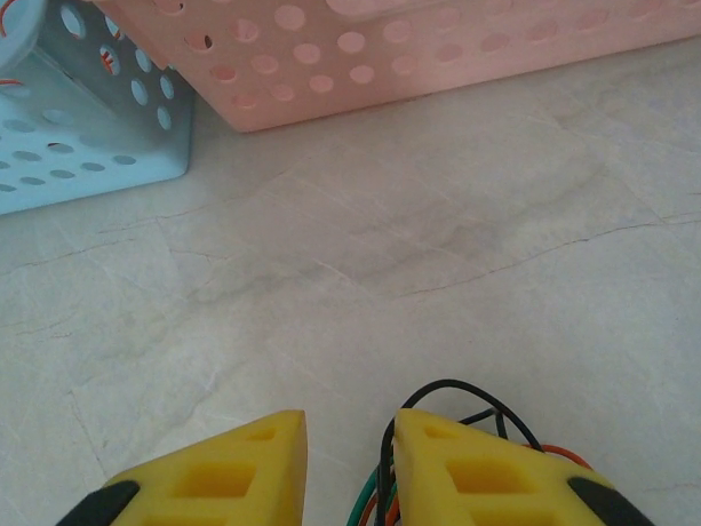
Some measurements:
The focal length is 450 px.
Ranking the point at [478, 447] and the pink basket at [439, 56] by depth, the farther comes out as the pink basket at [439, 56].
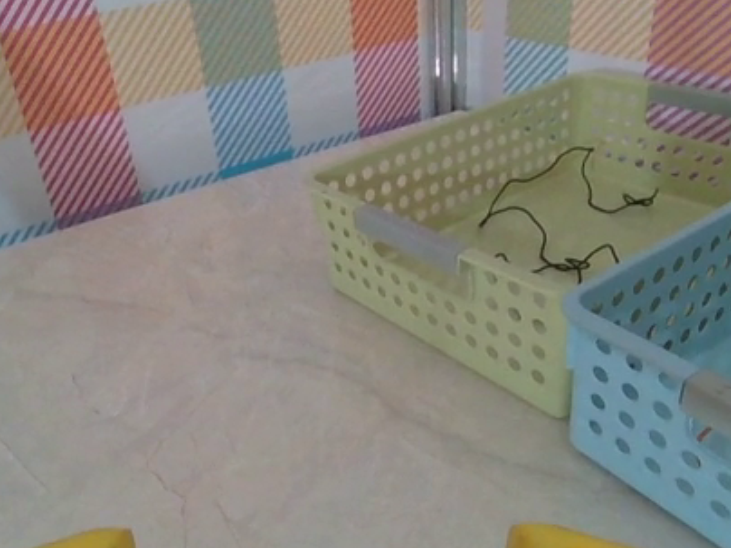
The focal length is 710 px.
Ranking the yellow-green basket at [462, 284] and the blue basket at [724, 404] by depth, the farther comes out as the yellow-green basket.
